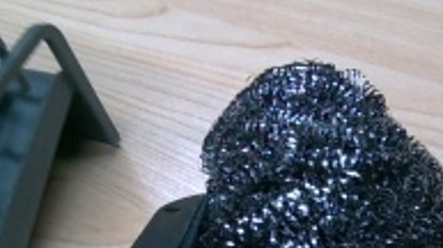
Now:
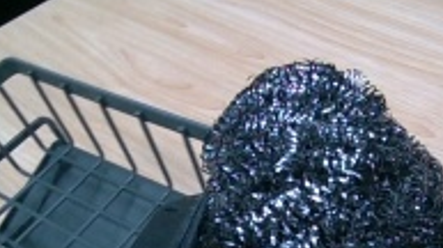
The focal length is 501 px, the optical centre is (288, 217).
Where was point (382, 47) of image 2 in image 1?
out of view
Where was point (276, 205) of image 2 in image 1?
moved
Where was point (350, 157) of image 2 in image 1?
moved
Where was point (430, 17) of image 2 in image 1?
out of view
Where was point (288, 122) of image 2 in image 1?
moved
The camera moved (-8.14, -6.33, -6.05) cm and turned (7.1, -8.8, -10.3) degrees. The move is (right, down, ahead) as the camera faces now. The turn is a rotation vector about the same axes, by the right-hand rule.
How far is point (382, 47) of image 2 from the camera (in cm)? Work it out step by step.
In image 1: out of view, so can't triangulate
Depth by eye ≈ 40.5 cm
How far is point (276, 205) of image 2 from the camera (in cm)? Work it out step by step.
In image 1: it moved, so can't triangulate
Depth by eye ≈ 8.2 cm
